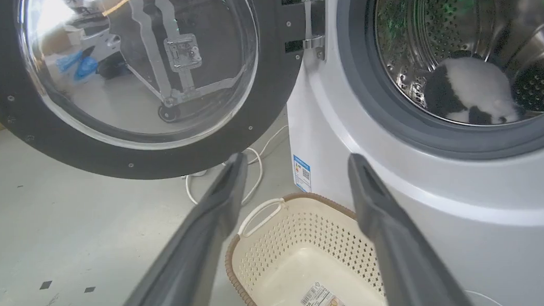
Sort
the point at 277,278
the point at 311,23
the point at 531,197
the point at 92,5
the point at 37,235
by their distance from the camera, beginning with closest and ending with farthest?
the point at 531,197 → the point at 92,5 → the point at 311,23 → the point at 277,278 → the point at 37,235

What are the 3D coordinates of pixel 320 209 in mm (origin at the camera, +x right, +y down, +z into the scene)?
(103, 119, 528)

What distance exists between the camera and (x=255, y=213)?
1.585 feet

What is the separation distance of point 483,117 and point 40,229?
114.0cm

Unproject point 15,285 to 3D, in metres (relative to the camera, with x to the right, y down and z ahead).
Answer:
(-0.611, 0.316, 0.613)

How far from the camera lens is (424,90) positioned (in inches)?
20.34

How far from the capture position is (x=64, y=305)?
0.565 m

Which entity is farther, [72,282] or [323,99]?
[72,282]

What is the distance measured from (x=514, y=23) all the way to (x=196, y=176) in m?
0.931

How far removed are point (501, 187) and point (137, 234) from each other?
2.580ft

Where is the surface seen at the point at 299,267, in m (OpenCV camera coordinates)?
(0.060, 0.253, 0.560)

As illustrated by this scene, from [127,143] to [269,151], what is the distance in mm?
609

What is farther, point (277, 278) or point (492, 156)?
point (277, 278)

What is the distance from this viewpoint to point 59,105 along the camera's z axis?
0.342 meters

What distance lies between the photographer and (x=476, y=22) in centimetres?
51.2

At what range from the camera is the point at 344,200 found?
542 mm

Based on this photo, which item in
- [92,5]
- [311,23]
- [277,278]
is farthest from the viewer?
[277,278]

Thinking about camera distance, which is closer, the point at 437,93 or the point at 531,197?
the point at 531,197

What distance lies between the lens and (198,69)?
0.351m

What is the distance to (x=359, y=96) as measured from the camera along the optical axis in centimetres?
42.2

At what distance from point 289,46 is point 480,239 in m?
0.397

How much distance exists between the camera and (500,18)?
47.6 cm

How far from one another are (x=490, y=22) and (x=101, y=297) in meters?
1.042
